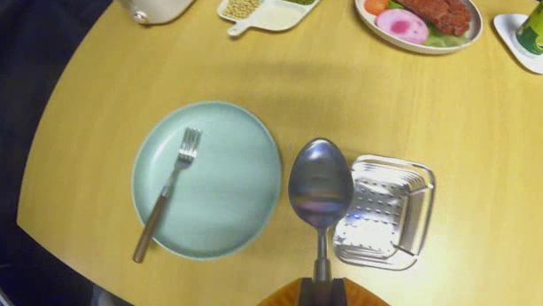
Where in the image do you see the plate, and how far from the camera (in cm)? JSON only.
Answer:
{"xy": [207, 179], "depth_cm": 36.2}

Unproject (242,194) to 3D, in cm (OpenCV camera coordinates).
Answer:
(-3.6, 5.6, 34.4)

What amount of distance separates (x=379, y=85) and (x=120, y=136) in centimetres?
39.6

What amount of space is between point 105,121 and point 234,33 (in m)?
0.269

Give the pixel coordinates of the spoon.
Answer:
(321, 192)

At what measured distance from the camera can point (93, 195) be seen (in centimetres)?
40.8

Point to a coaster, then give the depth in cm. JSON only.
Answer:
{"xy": [531, 62], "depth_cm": 28.8}

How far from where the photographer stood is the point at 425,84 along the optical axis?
1.091ft

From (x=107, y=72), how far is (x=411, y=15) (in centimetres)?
54.2

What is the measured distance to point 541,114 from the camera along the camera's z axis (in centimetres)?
27.2

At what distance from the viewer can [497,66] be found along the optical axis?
1.021 ft

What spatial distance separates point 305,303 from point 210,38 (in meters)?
0.457

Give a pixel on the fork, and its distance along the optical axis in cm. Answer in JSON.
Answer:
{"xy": [167, 195], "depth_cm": 36.3}

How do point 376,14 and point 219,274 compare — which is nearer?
point 219,274

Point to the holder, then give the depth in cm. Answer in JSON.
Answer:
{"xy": [385, 211], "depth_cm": 29.1}

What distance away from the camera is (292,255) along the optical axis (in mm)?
315

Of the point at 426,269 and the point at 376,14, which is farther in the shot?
the point at 376,14

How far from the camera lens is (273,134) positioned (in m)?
0.362

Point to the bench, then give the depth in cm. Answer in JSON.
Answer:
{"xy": [505, 130], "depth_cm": 28.3}

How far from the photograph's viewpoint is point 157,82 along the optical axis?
0.436 meters

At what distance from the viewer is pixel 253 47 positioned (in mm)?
413

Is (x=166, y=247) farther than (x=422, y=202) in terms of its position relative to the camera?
Yes

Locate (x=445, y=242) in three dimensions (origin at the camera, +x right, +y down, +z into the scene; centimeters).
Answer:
(19.1, 11.5, 26.8)
